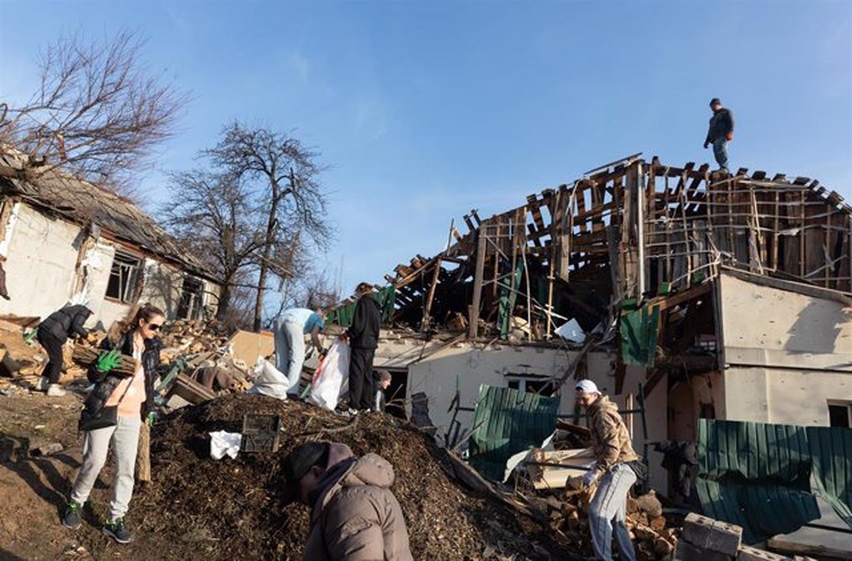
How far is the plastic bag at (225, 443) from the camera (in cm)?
556.2
